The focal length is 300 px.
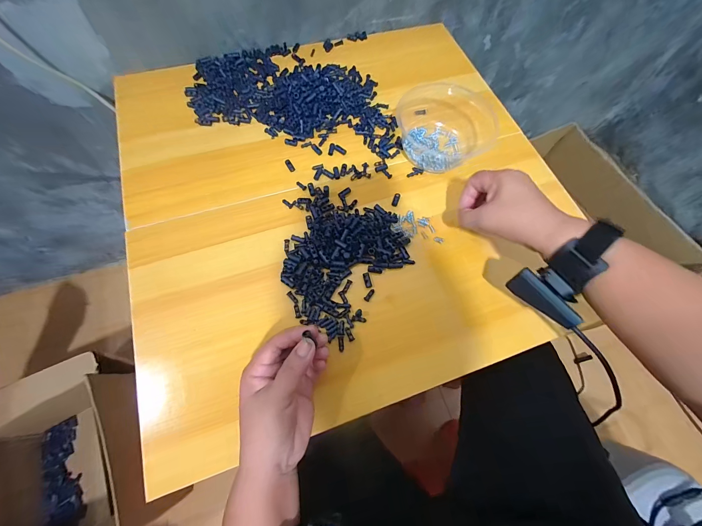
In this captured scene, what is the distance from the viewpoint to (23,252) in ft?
2.465

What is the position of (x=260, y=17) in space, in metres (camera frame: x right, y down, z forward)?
(-0.151, -0.409, 0.497)

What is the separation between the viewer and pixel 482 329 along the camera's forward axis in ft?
1.189

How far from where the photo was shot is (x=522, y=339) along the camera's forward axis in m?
0.358

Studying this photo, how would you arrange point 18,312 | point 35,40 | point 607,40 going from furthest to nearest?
point 18,312 > point 607,40 > point 35,40

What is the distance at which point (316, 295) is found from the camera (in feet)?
1.145

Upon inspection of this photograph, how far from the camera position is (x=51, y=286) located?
948 mm

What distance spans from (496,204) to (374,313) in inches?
6.91

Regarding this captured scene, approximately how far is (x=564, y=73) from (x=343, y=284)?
95.0 centimetres

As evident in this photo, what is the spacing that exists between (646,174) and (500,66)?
762 mm

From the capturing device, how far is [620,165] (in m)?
1.131

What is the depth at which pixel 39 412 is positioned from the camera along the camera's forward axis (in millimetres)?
659

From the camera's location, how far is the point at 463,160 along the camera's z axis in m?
0.438

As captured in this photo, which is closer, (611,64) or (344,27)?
(344,27)

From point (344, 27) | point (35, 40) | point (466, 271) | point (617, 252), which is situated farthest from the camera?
point (344, 27)

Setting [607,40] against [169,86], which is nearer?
[169,86]

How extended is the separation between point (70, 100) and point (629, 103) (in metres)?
1.496

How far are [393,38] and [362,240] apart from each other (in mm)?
440

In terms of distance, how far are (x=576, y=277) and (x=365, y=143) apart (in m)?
0.325

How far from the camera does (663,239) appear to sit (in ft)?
2.327

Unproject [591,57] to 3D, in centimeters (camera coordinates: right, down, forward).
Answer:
(67.1, -57.5, 83.3)

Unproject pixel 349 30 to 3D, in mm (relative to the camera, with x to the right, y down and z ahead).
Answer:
(-4, -430, 552)

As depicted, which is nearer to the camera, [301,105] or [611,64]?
[301,105]
